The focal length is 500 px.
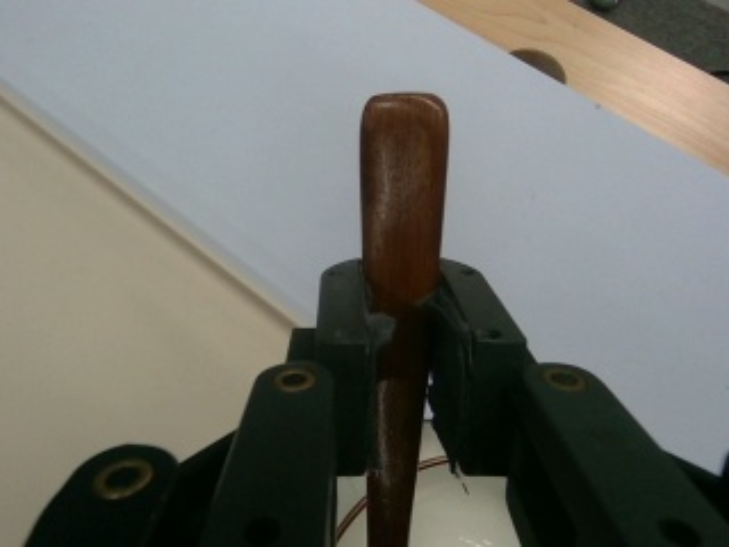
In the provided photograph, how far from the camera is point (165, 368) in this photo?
0.24 m

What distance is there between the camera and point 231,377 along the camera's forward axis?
0.24 metres

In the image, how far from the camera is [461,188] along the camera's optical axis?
29.6cm

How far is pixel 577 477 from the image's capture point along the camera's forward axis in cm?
5.4

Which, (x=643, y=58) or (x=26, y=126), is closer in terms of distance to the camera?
(x=26, y=126)

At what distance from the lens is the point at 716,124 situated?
345 mm

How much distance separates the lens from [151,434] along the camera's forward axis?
9.18 inches

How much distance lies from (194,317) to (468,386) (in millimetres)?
207

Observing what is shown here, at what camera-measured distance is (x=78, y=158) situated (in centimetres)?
27.8

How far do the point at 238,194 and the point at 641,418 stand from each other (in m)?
0.25

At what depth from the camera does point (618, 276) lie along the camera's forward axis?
0.28 metres

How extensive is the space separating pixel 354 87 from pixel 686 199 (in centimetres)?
21.5

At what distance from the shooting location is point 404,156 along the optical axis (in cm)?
8.6

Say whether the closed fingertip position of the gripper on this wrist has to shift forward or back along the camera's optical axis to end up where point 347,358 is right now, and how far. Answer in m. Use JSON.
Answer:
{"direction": "back", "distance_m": 0.038}

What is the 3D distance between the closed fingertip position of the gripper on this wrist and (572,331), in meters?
0.19

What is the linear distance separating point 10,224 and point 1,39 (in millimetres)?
146

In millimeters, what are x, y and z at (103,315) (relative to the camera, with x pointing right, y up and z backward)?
(-136, -22, -254)

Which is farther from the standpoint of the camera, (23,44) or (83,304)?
(23,44)

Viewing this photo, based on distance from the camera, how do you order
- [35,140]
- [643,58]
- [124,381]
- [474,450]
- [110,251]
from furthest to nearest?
[643,58] → [35,140] → [110,251] → [124,381] → [474,450]

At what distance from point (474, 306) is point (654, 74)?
365 millimetres

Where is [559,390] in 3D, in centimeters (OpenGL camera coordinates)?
(2.7, -1.6, -6.8)

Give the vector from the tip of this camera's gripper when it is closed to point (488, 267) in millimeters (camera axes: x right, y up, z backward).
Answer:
(62, 10, -164)

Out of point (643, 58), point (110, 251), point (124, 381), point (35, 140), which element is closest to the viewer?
point (124, 381)

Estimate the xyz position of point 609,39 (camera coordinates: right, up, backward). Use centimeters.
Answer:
(18.2, 17.4, -37.0)

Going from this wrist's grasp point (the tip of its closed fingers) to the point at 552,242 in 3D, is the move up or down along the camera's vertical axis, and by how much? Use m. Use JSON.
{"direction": "up", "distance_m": 0.024}

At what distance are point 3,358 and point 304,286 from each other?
0.15m

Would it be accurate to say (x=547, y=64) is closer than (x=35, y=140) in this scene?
No
